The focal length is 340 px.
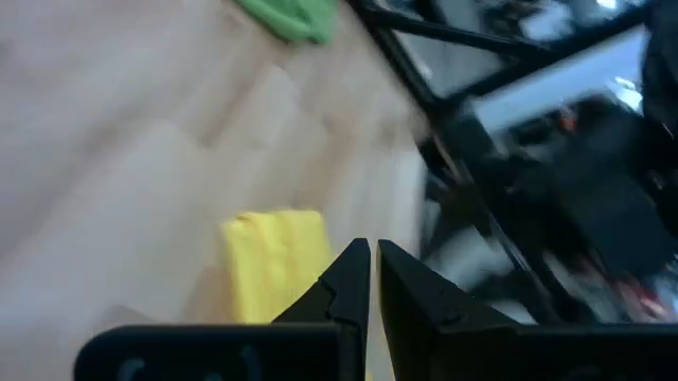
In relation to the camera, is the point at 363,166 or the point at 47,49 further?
the point at 363,166

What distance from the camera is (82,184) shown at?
7.75 inches

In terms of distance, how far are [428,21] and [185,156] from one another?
0.492 meters

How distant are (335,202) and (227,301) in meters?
0.167

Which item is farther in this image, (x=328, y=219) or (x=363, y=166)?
(x=363, y=166)

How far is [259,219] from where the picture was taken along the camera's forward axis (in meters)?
0.280

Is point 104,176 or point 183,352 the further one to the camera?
point 104,176

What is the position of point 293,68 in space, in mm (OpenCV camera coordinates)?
(-55, -144, 393)

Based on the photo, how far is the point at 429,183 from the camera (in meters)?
0.605

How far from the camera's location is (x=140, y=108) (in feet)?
0.779

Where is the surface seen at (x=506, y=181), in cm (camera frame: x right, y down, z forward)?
(10.7, -0.8, 22.2)

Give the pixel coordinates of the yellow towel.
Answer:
(269, 259)

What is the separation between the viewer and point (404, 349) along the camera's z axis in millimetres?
75

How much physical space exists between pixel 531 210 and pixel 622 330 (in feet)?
0.663

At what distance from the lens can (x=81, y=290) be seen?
18.3cm

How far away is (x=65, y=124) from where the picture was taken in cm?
19.9

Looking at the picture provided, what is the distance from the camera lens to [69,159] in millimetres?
196

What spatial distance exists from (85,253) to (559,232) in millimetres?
278
